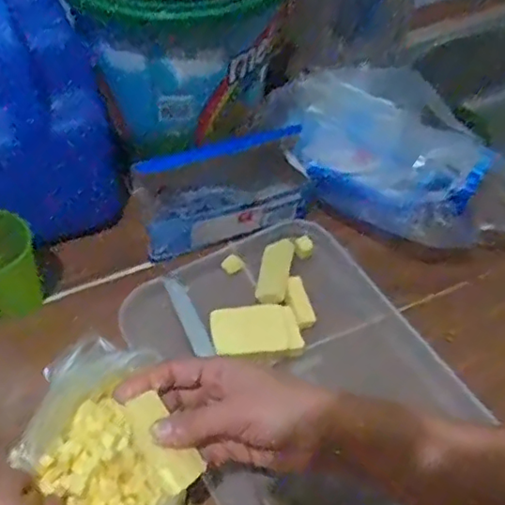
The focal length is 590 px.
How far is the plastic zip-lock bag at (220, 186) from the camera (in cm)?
60.8
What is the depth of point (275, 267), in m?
0.59
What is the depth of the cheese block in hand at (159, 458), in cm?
38.5
